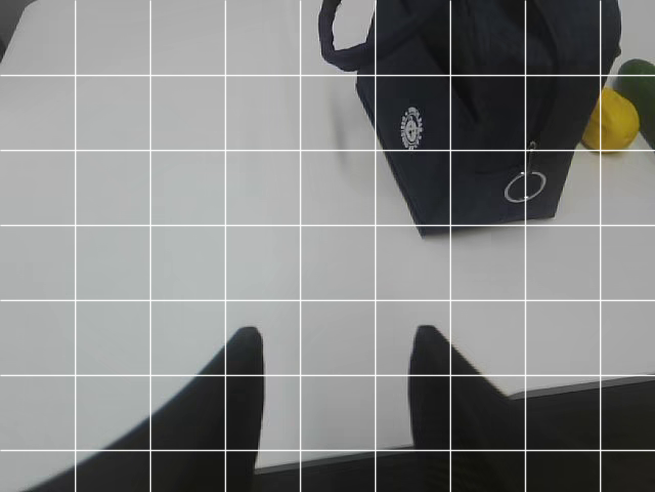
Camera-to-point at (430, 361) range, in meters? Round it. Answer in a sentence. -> Along the camera's viewing axis, the point at (430, 361) is 0.10 m out.
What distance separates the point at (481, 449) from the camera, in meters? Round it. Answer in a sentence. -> The camera sees the point at (481, 449) at a depth of 0.07 m.
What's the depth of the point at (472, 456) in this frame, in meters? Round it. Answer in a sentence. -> The distance between the camera and the point at (472, 456) comes out to 0.07 m.
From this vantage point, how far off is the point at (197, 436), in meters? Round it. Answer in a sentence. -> The distance from the camera to the point at (197, 436) is 0.07 m.
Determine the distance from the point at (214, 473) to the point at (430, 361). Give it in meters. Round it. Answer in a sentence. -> The vector from the point at (214, 473) to the point at (430, 361) has a length of 0.05 m.
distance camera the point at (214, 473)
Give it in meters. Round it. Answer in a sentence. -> From where the picture was taken, the point at (214, 473) is about 0.08 m away.
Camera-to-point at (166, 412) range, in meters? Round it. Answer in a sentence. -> The point at (166, 412) sits 0.08 m from the camera.
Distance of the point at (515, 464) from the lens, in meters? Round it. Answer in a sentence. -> Relative to the camera, the point at (515, 464) sits at a depth of 0.07 m.
